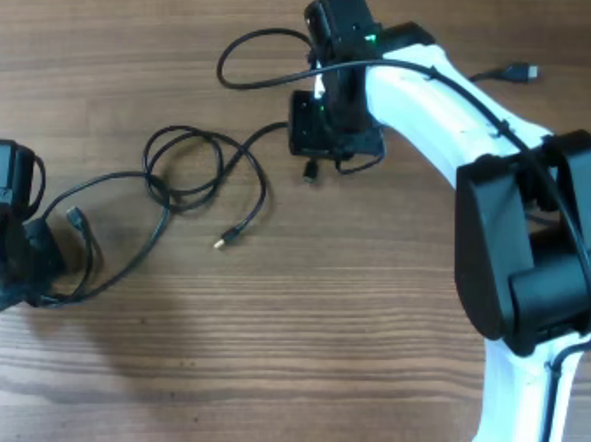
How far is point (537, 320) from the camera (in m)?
0.526
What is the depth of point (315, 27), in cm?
78.8
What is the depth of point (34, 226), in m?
0.827
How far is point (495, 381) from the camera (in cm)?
60.8
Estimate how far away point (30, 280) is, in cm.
79.9
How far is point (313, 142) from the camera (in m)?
0.853
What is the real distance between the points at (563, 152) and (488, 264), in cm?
8.6
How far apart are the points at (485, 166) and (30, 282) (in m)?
0.466
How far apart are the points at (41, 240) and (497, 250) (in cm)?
47.2
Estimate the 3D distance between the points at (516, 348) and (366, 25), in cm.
35.0
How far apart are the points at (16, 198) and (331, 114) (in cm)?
32.5
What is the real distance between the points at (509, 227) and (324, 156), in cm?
37.7
